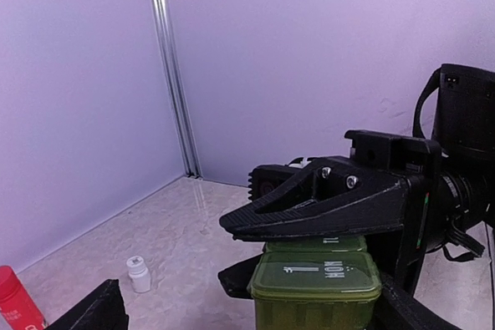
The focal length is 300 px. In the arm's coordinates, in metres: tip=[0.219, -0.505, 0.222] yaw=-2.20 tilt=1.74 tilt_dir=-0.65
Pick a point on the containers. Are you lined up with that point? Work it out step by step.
Containers: at (314, 294)
Spot straight below the gripper: (244, 297)
Offset right in the image: about 0.022 m
Offset up in the image: about -0.012 m
Image right, in the arm's axes = (cos(yaw), sin(yaw)) = (cos(-2.20), sin(-2.20)) = (-0.589, -0.808)
Image up, in the arm's axes = (-sin(yaw), cos(yaw)) = (0.808, -0.589)
Move = offset right * image right + offset up * image up = 0.022 * (-0.589, -0.808) + (-0.012) * (0.808, -0.589) = (-0.023, -0.011) m
Goal = tip + move = (0.219, -0.505) + (-0.023, -0.011) = (0.196, -0.516) m
Distance to move = sqrt((-0.023)^2 + (-0.011)^2) = 0.025 m
Lined up (within 0.02 m)? 0.025 >= 0.02, so no
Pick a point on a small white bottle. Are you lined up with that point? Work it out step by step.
Small white bottle: at (138, 272)
Spot straight below the gripper: (244, 297)
Offset right in the image: about -0.168 m
Offset up in the image: about 0.230 m
Image right, in the arm's axes = (cos(yaw), sin(yaw)) = (cos(-2.20), sin(-2.20)) = (-0.589, -0.808)
Image up, in the arm's axes = (-sin(yaw), cos(yaw)) = (0.808, -0.589)
Move = offset right * image right + offset up * image up = -0.168 * (-0.589, -0.808) + 0.230 * (0.808, -0.589) = (0.285, 0.000) m
Goal = tip + move = (0.219, -0.505) + (0.285, 0.000) = (0.504, -0.505) m
Distance to move = sqrt(0.285^2 + 0.000^2) = 0.285 m
Lined up (within 0.02 m)? 0.285 >= 0.02, so no
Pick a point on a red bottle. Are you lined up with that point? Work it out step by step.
Red bottle: at (10, 302)
Spot straight below the gripper: (244, 297)
Offset right in the image: about -0.306 m
Offset up in the image: about 0.114 m
Image right, in the arm's axes = (cos(yaw), sin(yaw)) = (cos(-2.20), sin(-2.20)) = (-0.589, -0.808)
Image up, in the arm's axes = (-sin(yaw), cos(yaw)) = (0.808, -0.589)
Move = offset right * image right + offset up * image up = -0.306 * (-0.589, -0.808) + 0.114 * (0.808, -0.589) = (0.272, 0.180) m
Goal = tip + move = (0.219, -0.505) + (0.272, 0.180) = (0.491, -0.325) m
Distance to move = sqrt(0.272^2 + 0.180^2) = 0.326 m
Lined up (within 0.02 m)? 0.326 >= 0.02, so no
